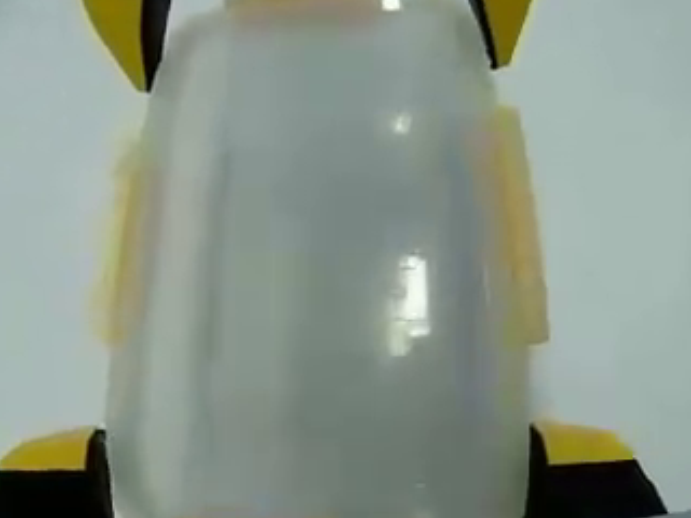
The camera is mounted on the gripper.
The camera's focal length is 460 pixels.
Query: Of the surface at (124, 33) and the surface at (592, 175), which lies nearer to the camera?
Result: surface at (124, 33)
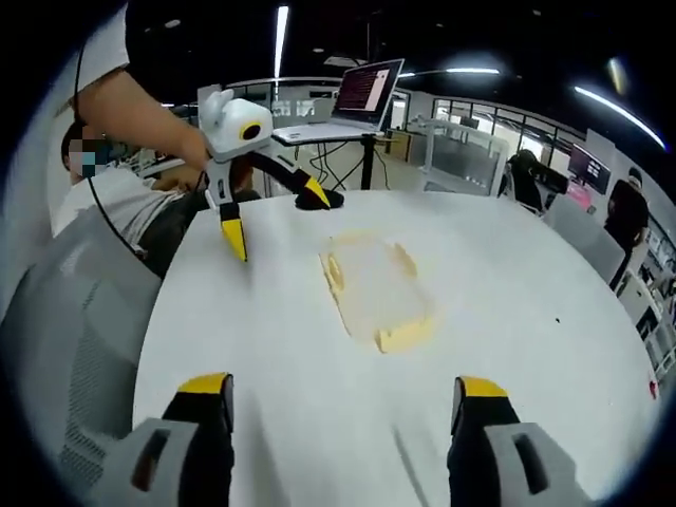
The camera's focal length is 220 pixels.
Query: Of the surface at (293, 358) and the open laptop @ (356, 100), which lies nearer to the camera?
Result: surface at (293, 358)
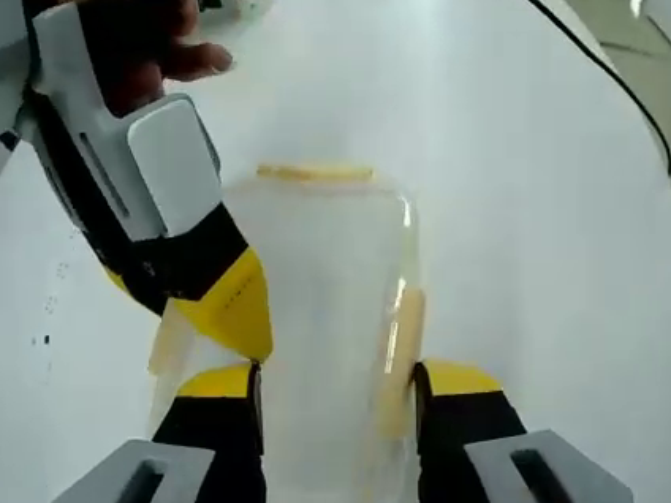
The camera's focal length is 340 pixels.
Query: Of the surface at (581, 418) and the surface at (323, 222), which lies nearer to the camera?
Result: surface at (581, 418)
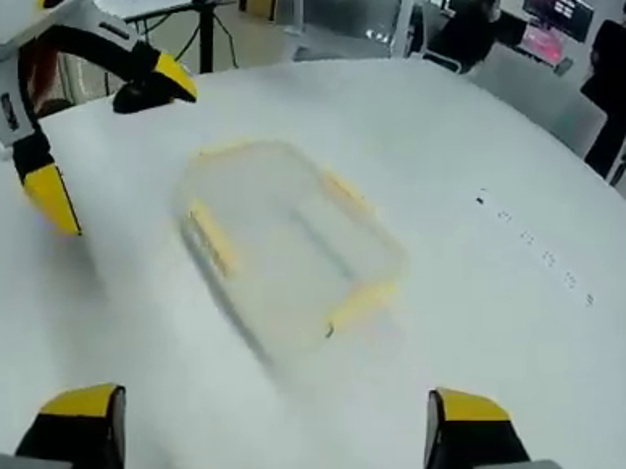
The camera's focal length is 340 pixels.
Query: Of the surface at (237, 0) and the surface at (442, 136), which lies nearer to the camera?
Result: surface at (442, 136)
